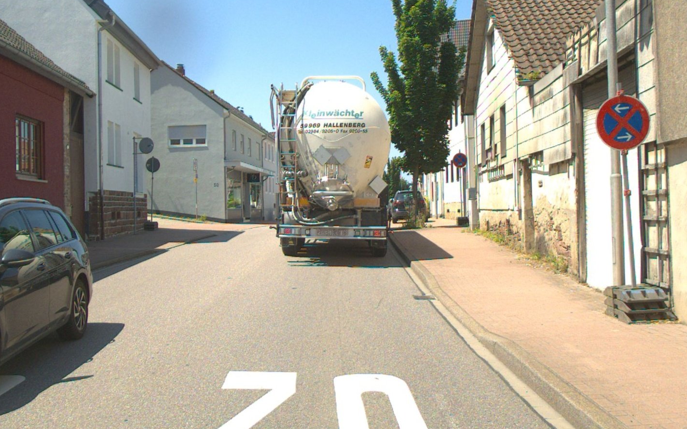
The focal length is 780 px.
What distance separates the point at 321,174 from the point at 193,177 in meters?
33.0

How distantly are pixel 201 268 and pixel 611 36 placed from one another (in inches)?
359

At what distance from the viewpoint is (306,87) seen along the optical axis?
16385 mm

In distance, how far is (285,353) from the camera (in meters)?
7.54

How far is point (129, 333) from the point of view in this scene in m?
8.55

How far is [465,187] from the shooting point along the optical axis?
38674 millimetres

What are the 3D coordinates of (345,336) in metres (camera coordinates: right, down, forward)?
(0.01, 1.25, 8.44)

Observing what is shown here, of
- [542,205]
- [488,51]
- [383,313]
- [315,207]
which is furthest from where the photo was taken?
[488,51]

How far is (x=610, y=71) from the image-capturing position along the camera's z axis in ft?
37.8

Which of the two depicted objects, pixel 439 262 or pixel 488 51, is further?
pixel 488 51

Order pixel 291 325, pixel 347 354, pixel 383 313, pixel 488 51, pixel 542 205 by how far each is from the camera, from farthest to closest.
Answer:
1. pixel 488 51
2. pixel 542 205
3. pixel 383 313
4. pixel 291 325
5. pixel 347 354

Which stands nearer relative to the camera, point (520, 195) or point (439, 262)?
point (439, 262)

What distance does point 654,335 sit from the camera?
25.2 ft

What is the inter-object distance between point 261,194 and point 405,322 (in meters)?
53.5

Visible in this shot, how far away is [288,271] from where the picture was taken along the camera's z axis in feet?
49.6

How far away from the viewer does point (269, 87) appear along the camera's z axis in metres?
15.7

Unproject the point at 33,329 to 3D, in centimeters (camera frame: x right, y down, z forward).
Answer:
(-272, 97, 675)

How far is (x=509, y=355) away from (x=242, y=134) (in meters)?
48.0

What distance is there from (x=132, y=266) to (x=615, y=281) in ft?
34.5

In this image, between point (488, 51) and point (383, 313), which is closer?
point (383, 313)

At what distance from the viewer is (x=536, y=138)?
50.8 ft

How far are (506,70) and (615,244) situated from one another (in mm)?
8589

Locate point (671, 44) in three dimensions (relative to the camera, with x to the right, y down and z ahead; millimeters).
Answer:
(3418, -1694, 8265)
